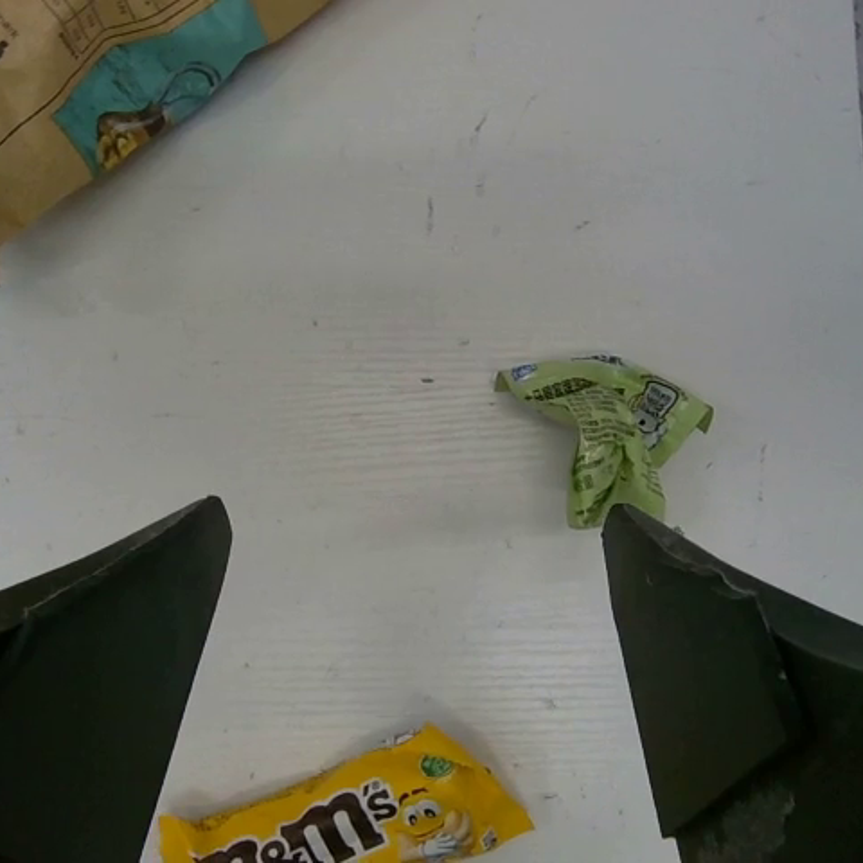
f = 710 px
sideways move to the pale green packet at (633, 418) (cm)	right 8
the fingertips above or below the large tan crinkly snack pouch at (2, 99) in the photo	below
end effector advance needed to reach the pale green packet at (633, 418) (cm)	9
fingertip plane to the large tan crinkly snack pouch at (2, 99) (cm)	14
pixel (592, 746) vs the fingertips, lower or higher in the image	lower
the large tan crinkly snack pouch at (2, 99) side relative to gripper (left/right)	left
